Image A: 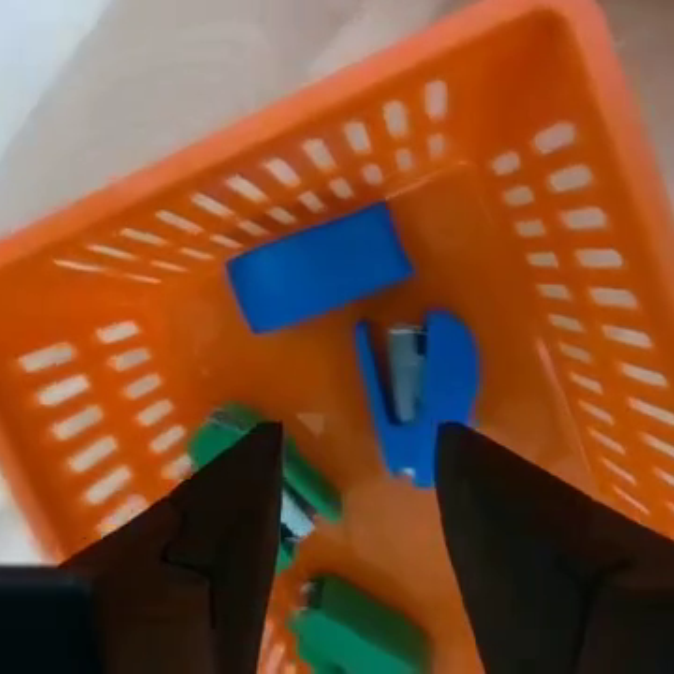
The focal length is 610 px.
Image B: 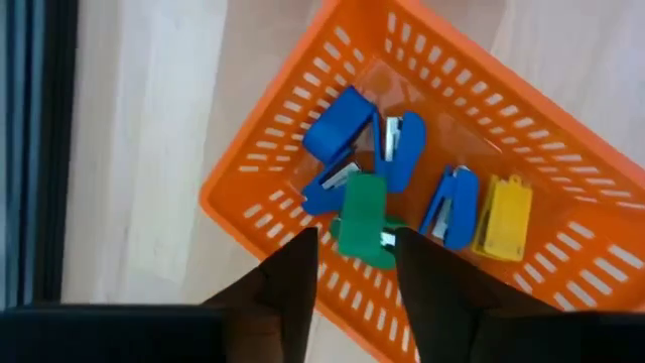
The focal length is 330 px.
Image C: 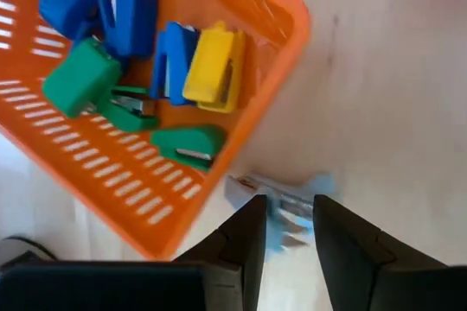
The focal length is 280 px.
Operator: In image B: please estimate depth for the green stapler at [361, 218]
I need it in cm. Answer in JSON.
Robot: {"result_cm": 14.3}
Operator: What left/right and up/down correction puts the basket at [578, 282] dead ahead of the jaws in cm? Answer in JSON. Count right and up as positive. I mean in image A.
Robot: {"right_cm": 4.1, "up_cm": 2.8}
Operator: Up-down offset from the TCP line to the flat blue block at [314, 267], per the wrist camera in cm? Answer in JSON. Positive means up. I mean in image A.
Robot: {"up_cm": 2.8}
